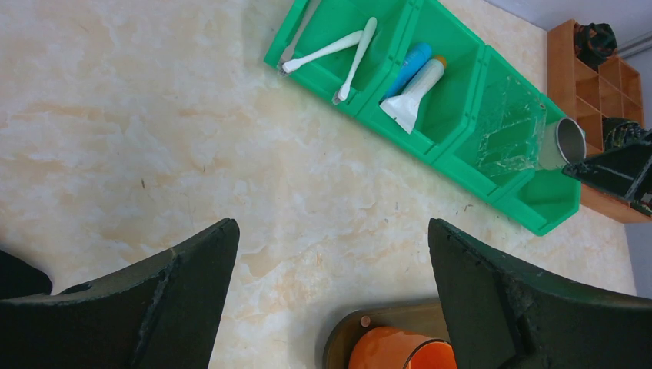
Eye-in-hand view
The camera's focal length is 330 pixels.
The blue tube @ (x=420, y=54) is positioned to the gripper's right.
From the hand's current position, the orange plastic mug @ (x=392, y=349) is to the right.
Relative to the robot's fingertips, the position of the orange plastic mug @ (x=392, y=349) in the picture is lower.
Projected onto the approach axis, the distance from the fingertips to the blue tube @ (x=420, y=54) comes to 35 centimeters.
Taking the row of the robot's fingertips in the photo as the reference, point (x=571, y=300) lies below it.
